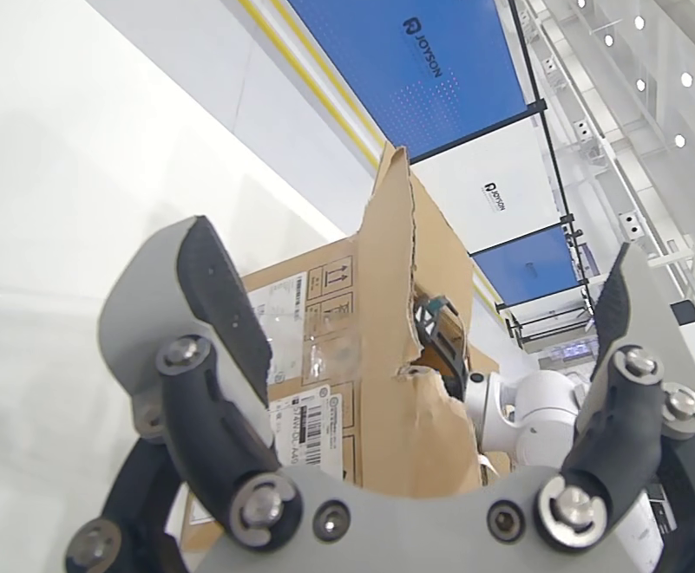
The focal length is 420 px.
By what amount is the surface at [327, 130] deeper than the surface at [199, 145]?
5.9 ft.

Could you estimate how far the surface at [331, 62] is from the camera?
7.3 ft.

Say the depth of the surface at [517, 108].
7.9 ft.

Answer this for the image: the surface at [513, 152] closer to the camera than the surface at [43, 93]?
No.

Would you say the surface at [321, 9] lies more than 8 ft from where the camera is?
No.

Give the 3D distance separating the surface at [513, 152] and the surface at [331, 62].
4.6 ft.

